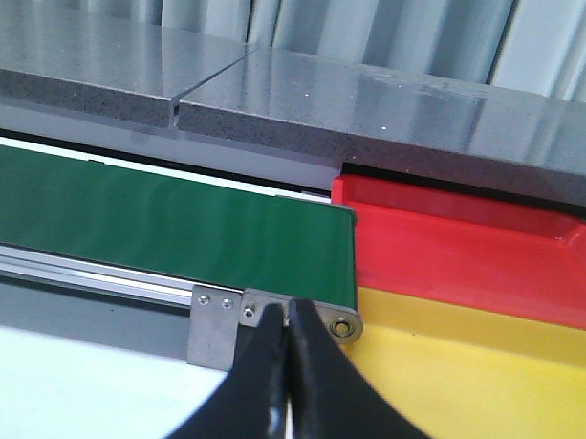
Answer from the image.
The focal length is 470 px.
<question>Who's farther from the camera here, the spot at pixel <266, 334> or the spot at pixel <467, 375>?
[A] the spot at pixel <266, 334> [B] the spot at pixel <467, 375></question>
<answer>B</answer>
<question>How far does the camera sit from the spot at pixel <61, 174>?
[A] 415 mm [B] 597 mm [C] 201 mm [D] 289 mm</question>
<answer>A</answer>
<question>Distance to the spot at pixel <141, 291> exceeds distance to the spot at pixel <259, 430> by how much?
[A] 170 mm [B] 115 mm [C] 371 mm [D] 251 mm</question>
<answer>D</answer>
